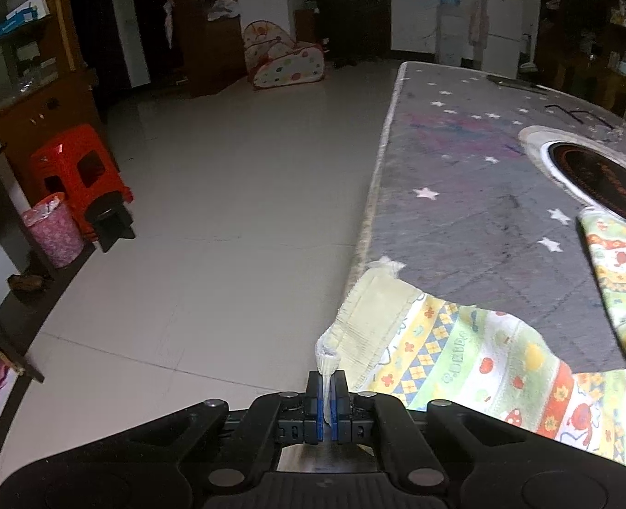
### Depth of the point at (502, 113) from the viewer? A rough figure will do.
Around 50 cm.

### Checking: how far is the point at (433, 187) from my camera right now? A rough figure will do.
Around 31 cm.

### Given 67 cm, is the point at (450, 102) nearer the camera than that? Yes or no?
Yes.

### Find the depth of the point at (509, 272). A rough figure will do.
Around 22 cm.

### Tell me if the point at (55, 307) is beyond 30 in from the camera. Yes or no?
Yes.

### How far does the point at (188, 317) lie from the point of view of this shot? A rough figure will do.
Around 106 cm.

